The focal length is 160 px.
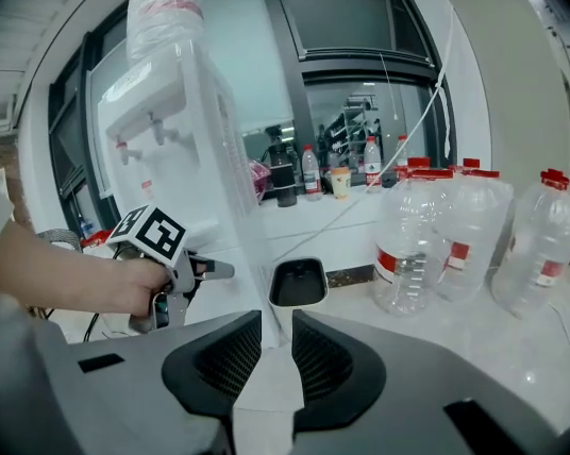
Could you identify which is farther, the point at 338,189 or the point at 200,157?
the point at 338,189

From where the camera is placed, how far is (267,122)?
30.75 inches

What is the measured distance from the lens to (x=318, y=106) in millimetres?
777

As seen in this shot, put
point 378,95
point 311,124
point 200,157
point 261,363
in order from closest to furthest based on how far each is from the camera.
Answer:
point 200,157, point 261,363, point 311,124, point 378,95

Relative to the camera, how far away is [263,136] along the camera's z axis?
818 millimetres

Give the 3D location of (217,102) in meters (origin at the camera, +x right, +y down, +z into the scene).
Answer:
(-0.154, -0.288, 0.300)

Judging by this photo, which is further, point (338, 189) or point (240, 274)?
point (338, 189)

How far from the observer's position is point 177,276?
17.1 centimetres

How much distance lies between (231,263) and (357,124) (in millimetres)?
1138

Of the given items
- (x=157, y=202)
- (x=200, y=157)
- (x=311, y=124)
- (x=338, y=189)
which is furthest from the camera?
(x=311, y=124)

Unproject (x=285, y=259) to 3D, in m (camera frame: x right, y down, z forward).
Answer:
(0.002, 0.129, 0.630)

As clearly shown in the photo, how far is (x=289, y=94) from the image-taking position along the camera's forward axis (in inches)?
25.26

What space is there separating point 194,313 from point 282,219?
0.430 m

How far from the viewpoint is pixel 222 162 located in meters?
0.295

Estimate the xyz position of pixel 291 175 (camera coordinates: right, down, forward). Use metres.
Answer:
(0.027, -0.204, 0.618)

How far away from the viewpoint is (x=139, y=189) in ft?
0.987

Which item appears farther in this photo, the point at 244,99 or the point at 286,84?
the point at 244,99

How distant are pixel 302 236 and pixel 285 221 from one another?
0.281 feet

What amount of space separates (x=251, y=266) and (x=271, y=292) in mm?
164

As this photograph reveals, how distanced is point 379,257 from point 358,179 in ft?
1.624

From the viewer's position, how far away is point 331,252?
619 mm

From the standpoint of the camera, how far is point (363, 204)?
558 millimetres

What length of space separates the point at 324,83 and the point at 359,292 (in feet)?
3.540
